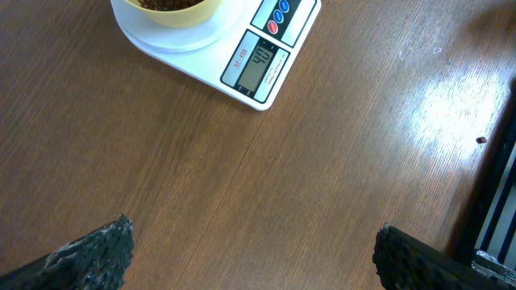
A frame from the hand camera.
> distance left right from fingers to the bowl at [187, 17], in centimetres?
Around 6.5 centimetres left.
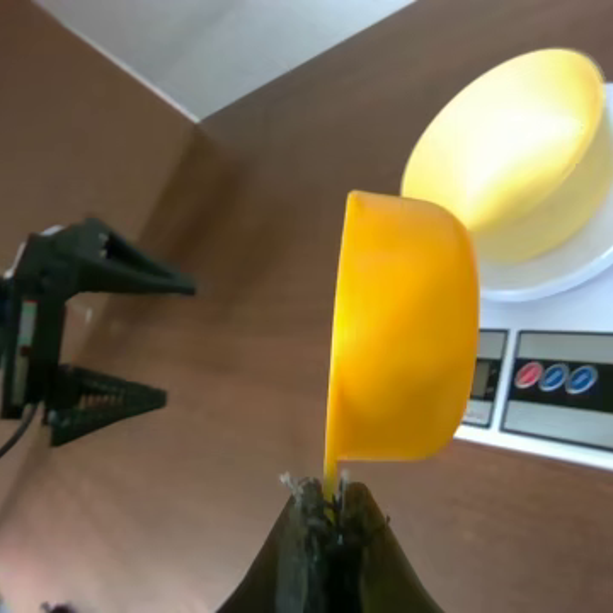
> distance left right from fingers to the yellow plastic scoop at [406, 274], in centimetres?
Around 1.3 centimetres right.
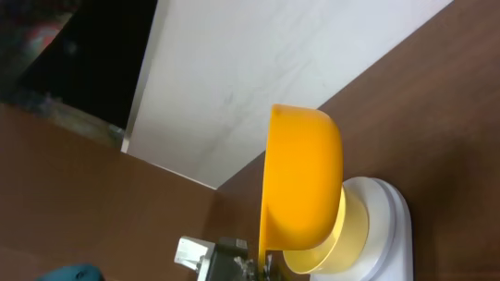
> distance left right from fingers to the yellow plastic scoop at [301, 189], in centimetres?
Around 1.2 centimetres right.
